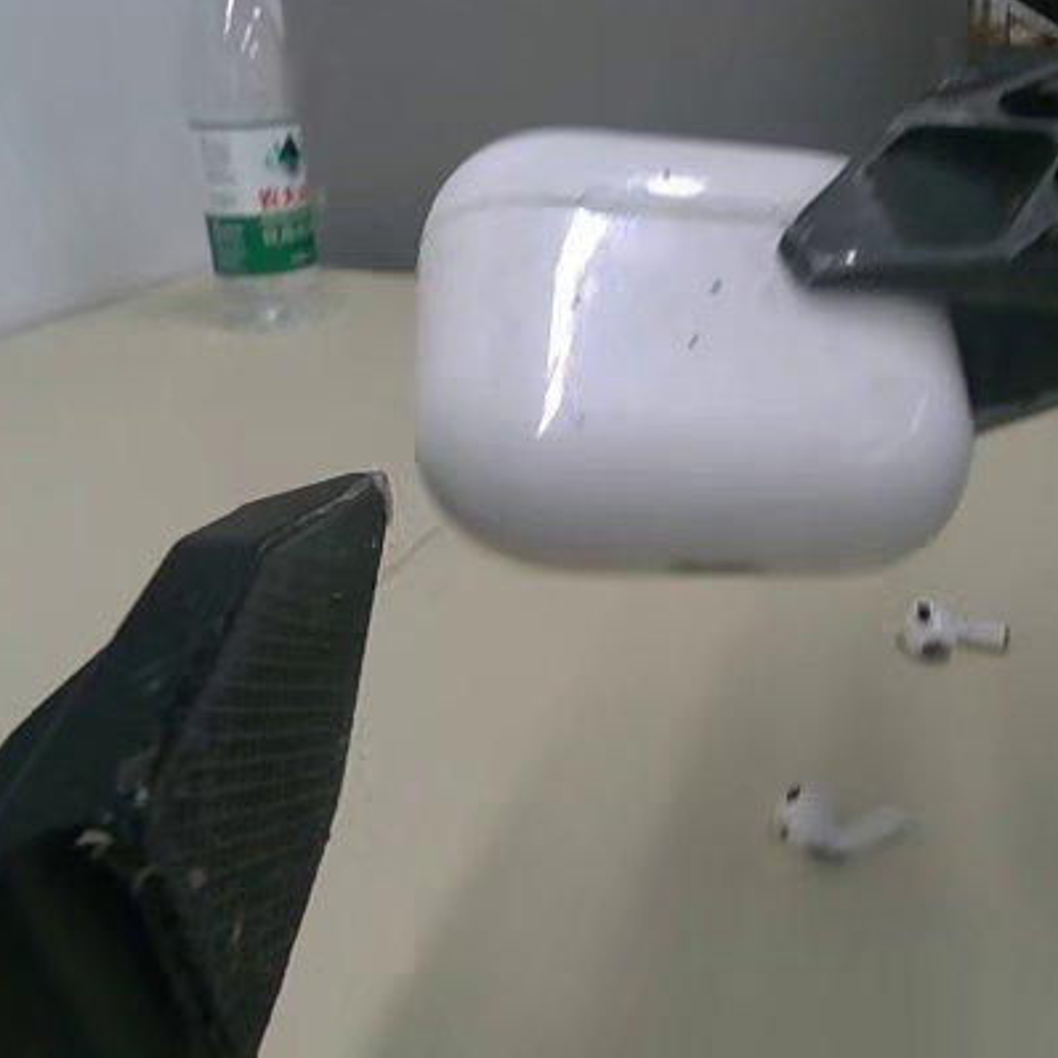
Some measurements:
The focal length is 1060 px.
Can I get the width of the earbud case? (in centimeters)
about 4.9 centimetres
